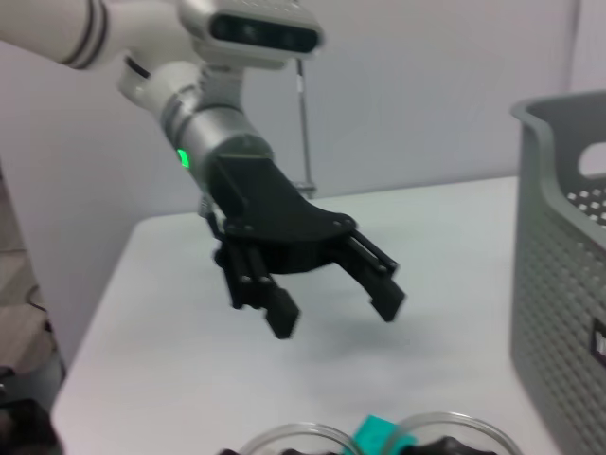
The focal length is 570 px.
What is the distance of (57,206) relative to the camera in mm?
782

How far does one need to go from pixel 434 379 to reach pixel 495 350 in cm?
6.2

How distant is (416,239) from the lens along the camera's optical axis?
64.9 centimetres

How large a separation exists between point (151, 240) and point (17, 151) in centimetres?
20.9

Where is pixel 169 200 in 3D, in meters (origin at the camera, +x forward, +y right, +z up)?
(0.791, -0.192, 0.041)

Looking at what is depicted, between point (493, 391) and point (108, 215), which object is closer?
point (493, 391)

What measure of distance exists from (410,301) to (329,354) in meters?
0.10

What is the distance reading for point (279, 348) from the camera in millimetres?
486

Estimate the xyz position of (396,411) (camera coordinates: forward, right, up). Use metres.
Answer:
(0.405, 0.061, -0.127)

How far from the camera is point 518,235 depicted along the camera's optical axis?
0.39 meters

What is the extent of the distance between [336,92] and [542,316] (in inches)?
18.31

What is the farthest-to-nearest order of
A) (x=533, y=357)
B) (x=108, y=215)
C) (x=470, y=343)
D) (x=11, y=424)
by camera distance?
(x=11, y=424)
(x=108, y=215)
(x=470, y=343)
(x=533, y=357)

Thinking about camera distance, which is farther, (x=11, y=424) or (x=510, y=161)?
(x=11, y=424)

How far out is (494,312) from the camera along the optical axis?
0.50m

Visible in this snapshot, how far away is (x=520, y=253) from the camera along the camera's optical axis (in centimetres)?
38.6

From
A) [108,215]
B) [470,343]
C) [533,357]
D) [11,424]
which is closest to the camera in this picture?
[533,357]

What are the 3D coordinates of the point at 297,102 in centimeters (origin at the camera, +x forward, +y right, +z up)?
(74.8, -1.4, 16.6)

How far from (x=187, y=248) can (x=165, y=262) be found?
0.116ft

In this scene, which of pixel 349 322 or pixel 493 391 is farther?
pixel 349 322

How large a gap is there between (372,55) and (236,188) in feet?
1.34

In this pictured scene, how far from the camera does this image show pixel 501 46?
755mm

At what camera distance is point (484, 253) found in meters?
0.61

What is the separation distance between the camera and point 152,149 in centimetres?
75.7
